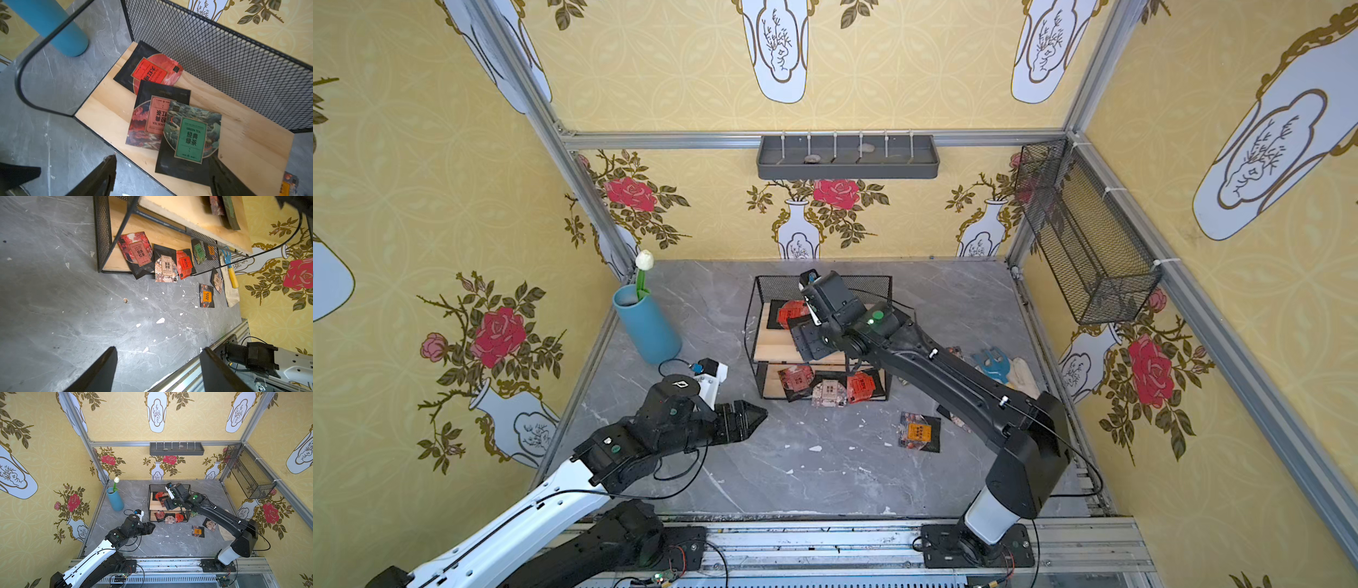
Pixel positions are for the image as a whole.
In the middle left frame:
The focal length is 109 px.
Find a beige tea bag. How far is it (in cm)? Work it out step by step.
Location: (166, 266)
Edge pixels: (164, 247), (166, 282)
Size in pixels = √((166 − 164)² + (282 − 247)²) = 35 px
True size ≈ 8.9 cm
Distance from the camera = focal length × true size ÷ size in pixels = 109 × 8.9 ÷ 35 = 27.7 cm
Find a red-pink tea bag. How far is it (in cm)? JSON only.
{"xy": [137, 253], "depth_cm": 24.0}
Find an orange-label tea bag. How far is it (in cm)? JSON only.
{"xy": [207, 296], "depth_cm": 42.0}
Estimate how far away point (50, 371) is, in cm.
15.5
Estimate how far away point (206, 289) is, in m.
0.420
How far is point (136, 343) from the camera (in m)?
0.234
